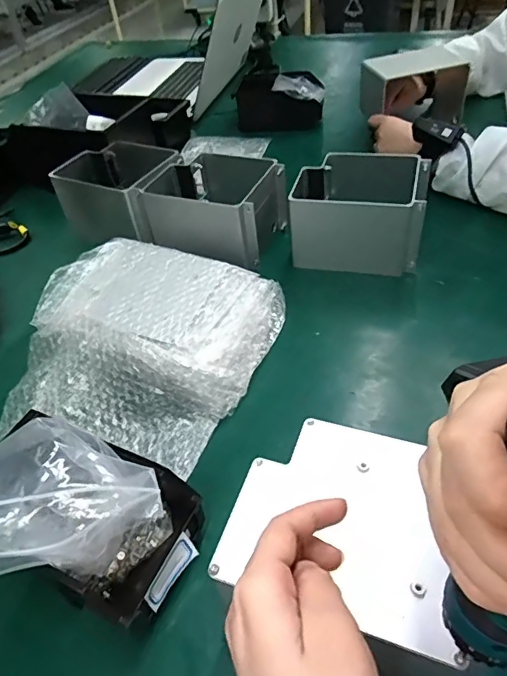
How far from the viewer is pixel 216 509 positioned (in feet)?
1.444

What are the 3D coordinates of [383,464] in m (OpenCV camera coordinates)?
(0.088, 0.085, 0.335)

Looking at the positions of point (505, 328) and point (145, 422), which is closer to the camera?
point (145, 422)

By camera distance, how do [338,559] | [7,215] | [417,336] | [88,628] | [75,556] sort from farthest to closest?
[7,215] → [417,336] → [88,628] → [75,556] → [338,559]

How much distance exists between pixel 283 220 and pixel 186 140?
374 mm

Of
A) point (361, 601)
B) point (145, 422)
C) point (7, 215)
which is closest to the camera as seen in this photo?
point (361, 601)

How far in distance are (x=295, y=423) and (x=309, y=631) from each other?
31.6 centimetres

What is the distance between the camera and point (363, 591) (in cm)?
28.2

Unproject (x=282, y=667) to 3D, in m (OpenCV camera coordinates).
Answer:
(0.010, 0.118, 0.177)

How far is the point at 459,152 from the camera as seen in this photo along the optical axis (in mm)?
705

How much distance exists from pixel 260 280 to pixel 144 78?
1125mm

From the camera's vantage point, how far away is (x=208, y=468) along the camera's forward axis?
0.469 m

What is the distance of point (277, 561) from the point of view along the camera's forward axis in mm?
213

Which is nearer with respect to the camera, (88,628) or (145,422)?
(88,628)

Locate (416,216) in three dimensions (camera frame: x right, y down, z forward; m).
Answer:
(0.188, -0.140, 0.572)

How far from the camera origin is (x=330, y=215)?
1.979 ft

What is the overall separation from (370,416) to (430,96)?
72.1cm

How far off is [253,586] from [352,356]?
1.229 ft

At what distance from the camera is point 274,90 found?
943 mm

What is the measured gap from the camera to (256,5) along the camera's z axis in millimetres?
1192

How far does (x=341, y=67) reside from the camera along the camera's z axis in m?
1.237

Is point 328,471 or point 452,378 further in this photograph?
point 328,471
